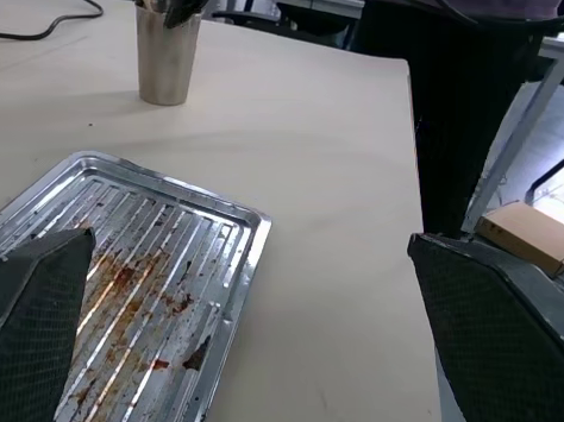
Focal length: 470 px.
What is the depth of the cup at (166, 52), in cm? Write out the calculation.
Physical span ≈ 5.2 cm
Edges: (138, 52), (194, 52)
Span in the image = 194 - 138 = 56 px
Distance from the camera = focal length * physical span / span in the image = 470 * 5.2 / 56 = 43.6 cm
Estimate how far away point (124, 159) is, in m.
0.36
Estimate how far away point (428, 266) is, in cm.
9.6
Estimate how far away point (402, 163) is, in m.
0.43
